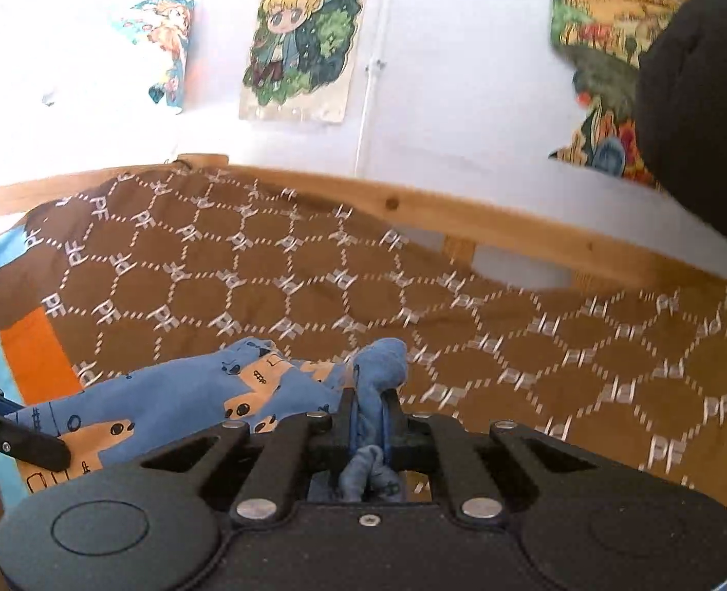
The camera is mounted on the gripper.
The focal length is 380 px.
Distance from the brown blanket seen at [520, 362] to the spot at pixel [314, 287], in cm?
About 26 centimetres apart.
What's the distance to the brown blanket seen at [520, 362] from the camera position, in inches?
14 inches from the camera.
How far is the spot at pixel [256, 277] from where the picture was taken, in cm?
About 47 centimetres.
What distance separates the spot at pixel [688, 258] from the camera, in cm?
Its depth is about 41 centimetres.
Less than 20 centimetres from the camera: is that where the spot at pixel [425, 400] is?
no
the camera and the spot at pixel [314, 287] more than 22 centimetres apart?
yes
